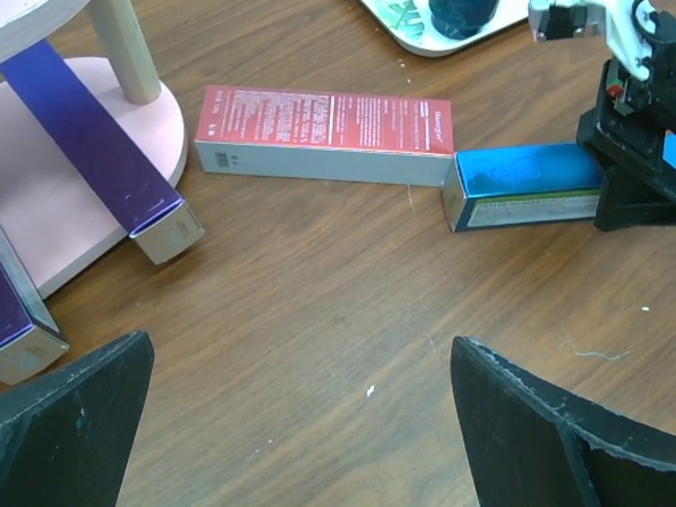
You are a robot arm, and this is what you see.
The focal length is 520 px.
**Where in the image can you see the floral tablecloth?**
I can't tell, because I don't see any floral tablecloth.

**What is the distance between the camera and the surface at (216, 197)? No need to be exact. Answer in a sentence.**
The z-distance from the camera to the surface at (216, 197) is 41 centimeters.

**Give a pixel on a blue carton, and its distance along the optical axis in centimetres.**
(526, 188), 37 centimeters

